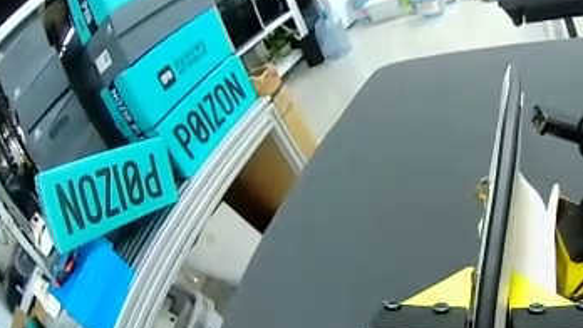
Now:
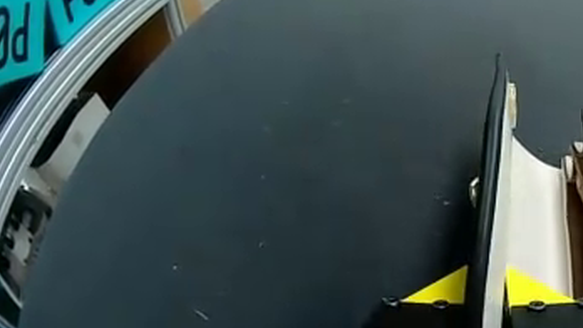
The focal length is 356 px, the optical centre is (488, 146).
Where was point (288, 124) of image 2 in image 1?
[384, 251]
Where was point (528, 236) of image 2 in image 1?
hidden
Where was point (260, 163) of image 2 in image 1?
[370, 278]
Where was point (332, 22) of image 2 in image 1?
[405, 163]
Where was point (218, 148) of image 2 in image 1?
[343, 269]
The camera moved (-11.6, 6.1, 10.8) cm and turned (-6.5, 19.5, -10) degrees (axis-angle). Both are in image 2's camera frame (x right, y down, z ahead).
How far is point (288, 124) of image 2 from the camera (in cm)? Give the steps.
In image 1: (384, 251)
Lens distortion: too large to triangulate
Depth by eye: about 21.5 cm
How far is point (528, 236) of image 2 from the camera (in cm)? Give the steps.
In image 1: hidden, so can't triangulate
Depth by eye: about 16.9 cm
